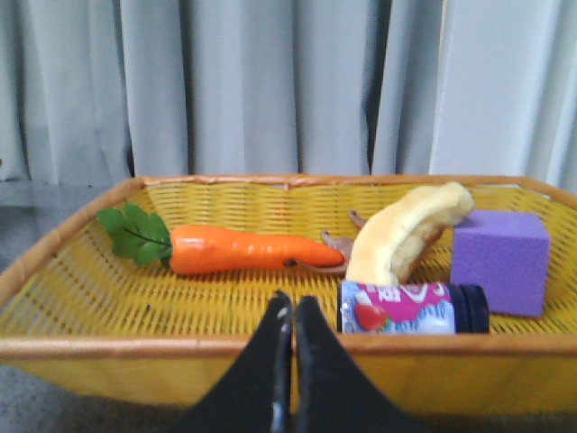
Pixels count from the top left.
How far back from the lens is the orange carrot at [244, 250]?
13.9 in

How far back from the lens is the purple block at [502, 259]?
12.1 in

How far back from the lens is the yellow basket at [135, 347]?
6.9 in

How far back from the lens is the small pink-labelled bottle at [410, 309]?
9.4 in

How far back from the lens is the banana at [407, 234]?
12.7 in

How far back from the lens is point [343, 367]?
3.1 in

